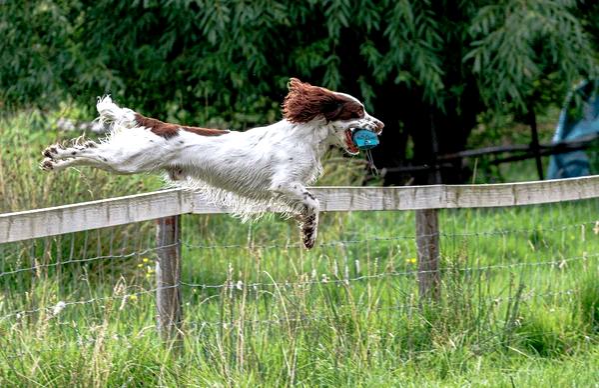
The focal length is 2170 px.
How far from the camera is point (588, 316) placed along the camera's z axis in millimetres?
13242

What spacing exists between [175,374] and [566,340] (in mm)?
3103

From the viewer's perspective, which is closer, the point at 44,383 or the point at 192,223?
the point at 44,383

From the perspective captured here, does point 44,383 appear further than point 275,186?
Yes

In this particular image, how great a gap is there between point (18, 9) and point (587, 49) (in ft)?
18.0

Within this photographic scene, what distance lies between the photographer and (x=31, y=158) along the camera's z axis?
16641 millimetres

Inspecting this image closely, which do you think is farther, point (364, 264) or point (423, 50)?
point (423, 50)

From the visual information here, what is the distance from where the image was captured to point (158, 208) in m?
10.8

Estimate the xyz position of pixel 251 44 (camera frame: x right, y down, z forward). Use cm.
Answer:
(-44, -136, 1975)

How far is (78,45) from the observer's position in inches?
827

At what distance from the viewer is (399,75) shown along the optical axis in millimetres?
20375

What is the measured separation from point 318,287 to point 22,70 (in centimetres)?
1020

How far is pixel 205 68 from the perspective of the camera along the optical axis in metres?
20.3

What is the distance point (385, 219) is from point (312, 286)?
7.78 m

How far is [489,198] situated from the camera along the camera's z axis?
12789mm

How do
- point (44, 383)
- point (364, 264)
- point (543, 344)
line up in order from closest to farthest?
point (44, 383) < point (543, 344) < point (364, 264)

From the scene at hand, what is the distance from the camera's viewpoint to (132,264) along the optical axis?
15039 millimetres

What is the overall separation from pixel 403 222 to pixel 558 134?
23.2ft

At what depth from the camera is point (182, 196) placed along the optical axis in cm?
1092

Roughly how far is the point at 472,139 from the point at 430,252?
13.6 m

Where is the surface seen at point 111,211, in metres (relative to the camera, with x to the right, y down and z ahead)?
(-0.89, 0.08, 10.23)

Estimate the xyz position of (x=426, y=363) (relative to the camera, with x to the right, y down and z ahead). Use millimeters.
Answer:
(671, 893, 11445)

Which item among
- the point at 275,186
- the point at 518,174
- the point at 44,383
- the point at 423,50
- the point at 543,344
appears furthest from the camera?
the point at 518,174
